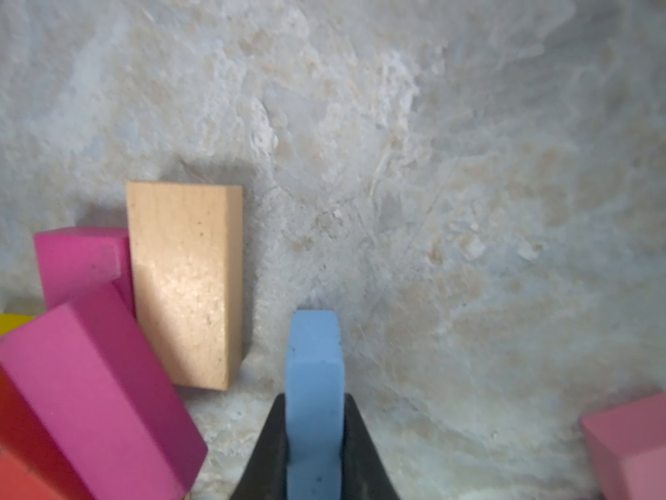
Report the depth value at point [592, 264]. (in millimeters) ~94 millimeters.
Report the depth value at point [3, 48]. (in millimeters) ~82 millimeters.
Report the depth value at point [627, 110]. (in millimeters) ~85 millimeters.
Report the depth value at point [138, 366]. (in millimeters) ~78 millimeters.
